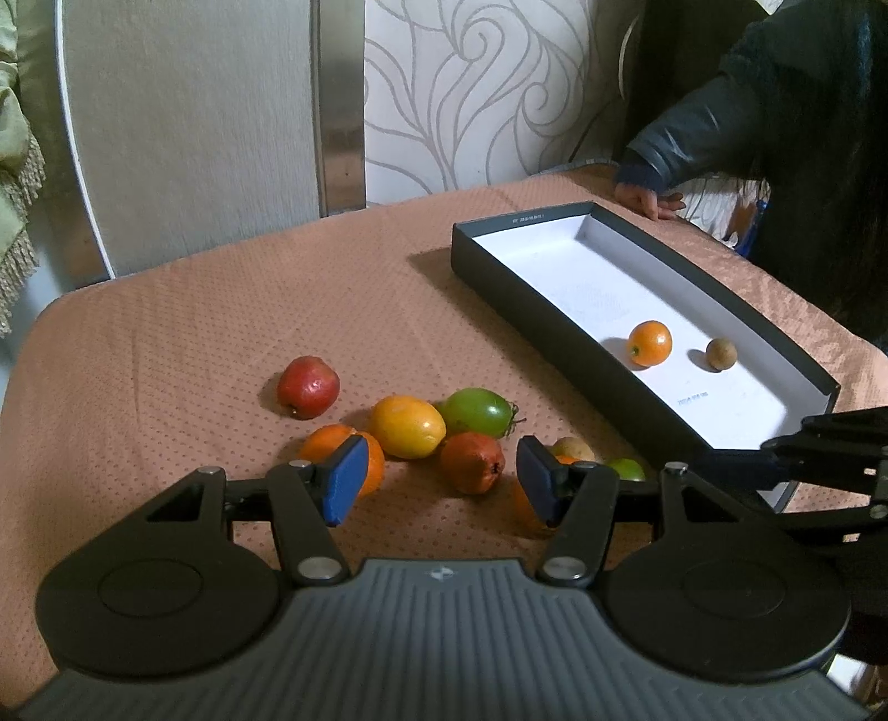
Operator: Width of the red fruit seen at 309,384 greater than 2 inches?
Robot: No
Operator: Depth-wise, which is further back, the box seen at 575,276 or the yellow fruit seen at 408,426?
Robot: The box is the farther one.
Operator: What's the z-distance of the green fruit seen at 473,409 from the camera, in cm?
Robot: It's 21.0 centimetres away.
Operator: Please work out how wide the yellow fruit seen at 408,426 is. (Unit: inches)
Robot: Probably around 1.5 inches.
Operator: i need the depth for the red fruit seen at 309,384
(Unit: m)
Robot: 0.213 metres.
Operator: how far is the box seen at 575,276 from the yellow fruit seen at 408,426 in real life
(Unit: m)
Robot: Roughly 0.231 metres in a straight line.
